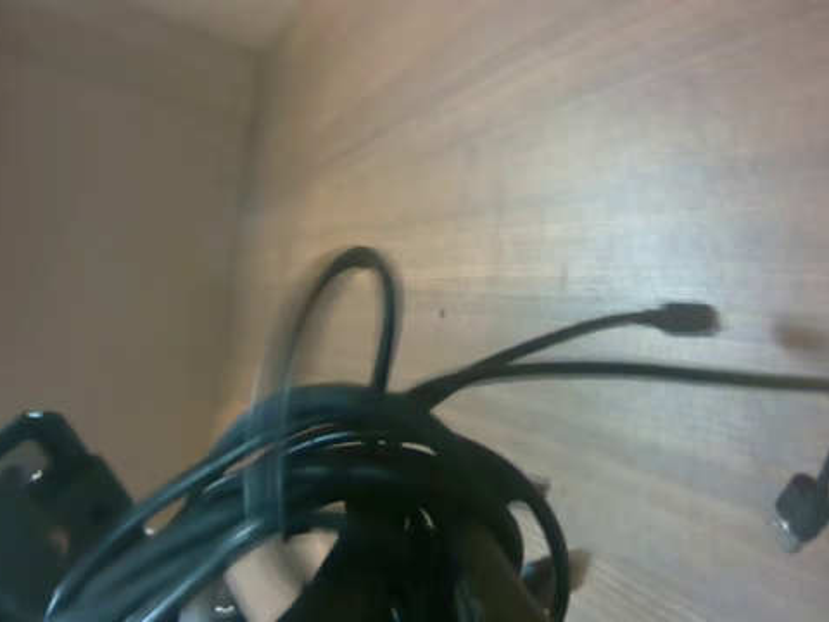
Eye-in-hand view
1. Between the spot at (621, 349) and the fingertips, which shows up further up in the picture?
the spot at (621, 349)
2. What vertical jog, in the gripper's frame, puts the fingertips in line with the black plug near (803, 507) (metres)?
0.074 down
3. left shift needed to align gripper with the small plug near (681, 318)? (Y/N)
N
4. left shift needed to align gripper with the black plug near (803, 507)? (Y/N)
N
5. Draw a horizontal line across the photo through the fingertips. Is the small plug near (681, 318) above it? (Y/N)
Y
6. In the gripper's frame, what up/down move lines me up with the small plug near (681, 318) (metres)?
0.034 down
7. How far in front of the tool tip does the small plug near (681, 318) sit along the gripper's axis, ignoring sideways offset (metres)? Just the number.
0.149
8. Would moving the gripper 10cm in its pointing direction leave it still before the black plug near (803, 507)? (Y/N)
N
